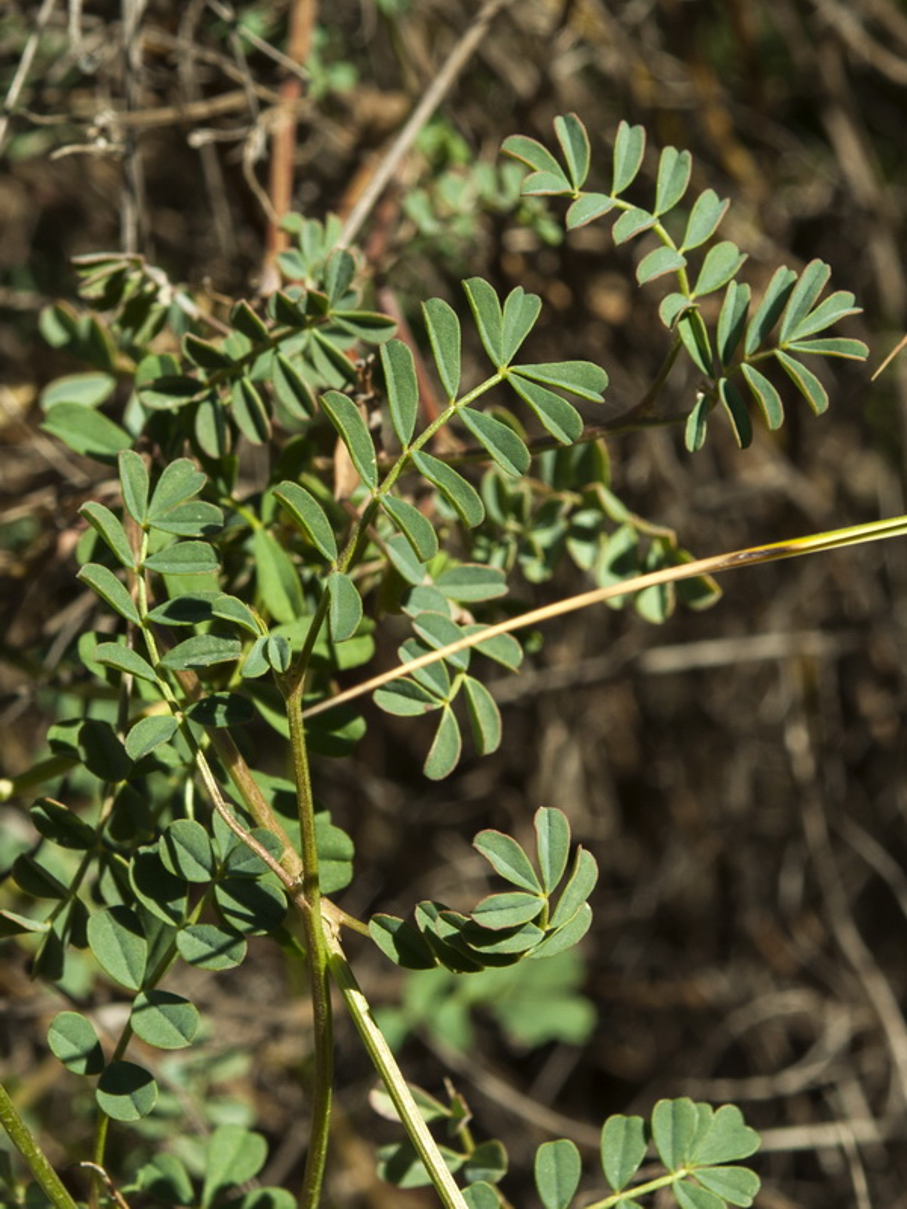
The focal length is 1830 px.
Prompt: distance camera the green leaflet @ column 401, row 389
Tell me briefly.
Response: 0.189 metres from the camera.

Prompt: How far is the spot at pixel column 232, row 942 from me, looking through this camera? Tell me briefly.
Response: The spot at pixel column 232, row 942 sits about 0.187 metres away.

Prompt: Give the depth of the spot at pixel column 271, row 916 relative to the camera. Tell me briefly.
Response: The spot at pixel column 271, row 916 sits about 0.188 metres away.

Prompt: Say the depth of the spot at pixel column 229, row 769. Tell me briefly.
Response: Looks like 0.195 metres.

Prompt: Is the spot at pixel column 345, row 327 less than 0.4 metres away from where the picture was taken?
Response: Yes.

